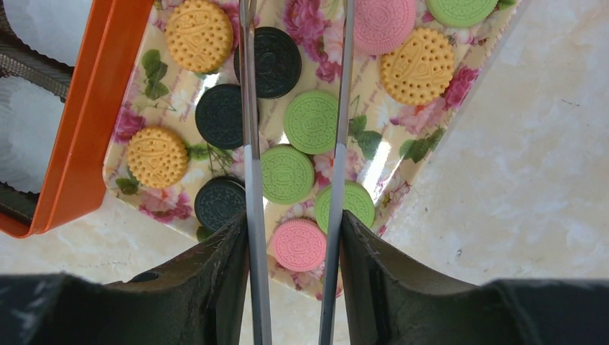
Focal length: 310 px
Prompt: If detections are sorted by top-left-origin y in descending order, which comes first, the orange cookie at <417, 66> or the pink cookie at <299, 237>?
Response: The pink cookie

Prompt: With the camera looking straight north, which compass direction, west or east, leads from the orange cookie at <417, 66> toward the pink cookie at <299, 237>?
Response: West

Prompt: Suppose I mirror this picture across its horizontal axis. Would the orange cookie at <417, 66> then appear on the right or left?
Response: Right

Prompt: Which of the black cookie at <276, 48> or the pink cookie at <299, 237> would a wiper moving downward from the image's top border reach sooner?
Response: The black cookie

